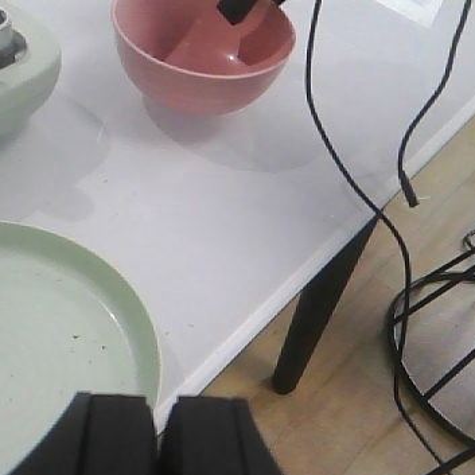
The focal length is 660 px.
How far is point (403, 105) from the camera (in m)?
0.563
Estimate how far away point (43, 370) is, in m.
0.345
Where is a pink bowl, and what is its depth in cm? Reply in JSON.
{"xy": [198, 74], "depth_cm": 45.0}
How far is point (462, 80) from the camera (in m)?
0.604
